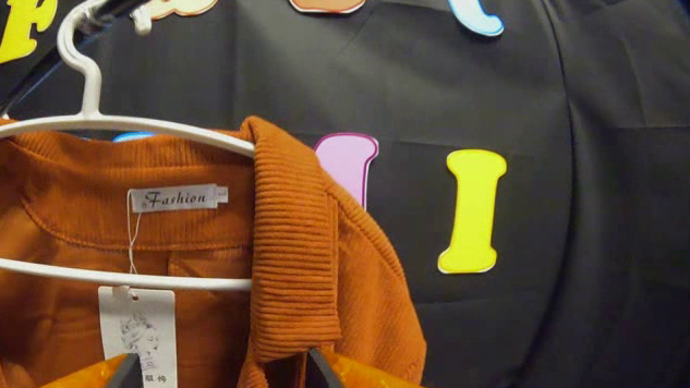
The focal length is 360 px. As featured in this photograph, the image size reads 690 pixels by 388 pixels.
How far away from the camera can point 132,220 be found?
0.585ft

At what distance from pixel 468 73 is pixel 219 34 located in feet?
1.891

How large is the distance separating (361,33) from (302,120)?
0.276 m

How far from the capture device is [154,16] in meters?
0.616

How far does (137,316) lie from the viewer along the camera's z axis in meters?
0.172

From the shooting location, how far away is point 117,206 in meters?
0.176

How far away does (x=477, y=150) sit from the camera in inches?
28.63

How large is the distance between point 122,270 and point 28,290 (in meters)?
0.080

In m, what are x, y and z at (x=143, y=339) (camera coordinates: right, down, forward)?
(-0.118, 0.106, 0.172)

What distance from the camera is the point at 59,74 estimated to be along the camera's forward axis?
56.0 centimetres

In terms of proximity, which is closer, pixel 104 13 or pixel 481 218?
pixel 104 13

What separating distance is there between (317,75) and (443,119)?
28.8 cm

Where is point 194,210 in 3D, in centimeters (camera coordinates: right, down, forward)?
(-8.7, 1.1, 18.9)

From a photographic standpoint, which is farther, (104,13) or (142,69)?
(142,69)

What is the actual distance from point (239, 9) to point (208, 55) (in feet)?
0.497

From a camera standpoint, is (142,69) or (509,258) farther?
(509,258)

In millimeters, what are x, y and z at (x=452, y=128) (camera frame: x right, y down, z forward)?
(246, -157, 728)

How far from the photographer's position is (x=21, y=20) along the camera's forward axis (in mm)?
512

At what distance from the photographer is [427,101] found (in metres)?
0.725

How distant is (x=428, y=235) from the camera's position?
0.702 m

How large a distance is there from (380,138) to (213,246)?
554 mm
